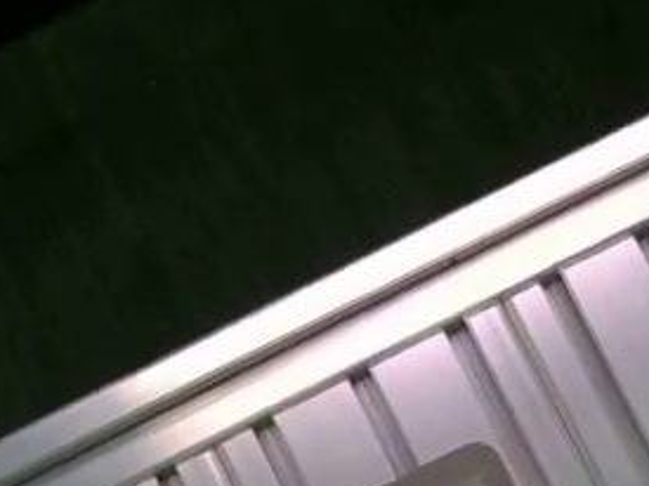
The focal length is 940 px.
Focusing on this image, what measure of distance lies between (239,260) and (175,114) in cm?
20.4

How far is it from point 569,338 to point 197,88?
960 mm

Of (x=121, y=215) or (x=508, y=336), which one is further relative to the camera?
(x=121, y=215)

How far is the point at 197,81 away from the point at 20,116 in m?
0.226

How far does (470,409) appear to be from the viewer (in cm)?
33.5

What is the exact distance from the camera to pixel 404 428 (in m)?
0.336

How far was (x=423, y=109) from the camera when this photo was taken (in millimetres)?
1204

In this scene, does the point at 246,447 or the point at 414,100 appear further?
the point at 414,100

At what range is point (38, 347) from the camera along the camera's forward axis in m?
1.191

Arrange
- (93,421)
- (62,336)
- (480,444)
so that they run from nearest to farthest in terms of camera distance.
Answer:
(480,444)
(93,421)
(62,336)

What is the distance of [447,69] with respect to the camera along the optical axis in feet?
3.976

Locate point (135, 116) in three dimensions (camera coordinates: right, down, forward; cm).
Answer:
(-23.2, -15.4, 123.9)

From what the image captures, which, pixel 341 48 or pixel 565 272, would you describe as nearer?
pixel 565 272

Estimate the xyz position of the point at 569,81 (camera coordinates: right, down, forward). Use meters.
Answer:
(0.312, -0.204, 1.194)

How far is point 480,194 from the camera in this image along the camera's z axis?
1.174 m

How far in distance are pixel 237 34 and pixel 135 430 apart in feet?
3.141

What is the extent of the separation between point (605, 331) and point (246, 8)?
99.4 cm

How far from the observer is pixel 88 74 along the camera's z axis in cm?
125.6

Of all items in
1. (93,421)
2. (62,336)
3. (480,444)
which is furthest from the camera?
(62,336)

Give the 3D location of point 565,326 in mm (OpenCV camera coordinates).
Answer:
(90, 31, 340)

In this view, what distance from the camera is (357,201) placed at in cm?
118.6

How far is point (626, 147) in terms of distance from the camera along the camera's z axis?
347 millimetres

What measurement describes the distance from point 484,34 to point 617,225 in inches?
36.06
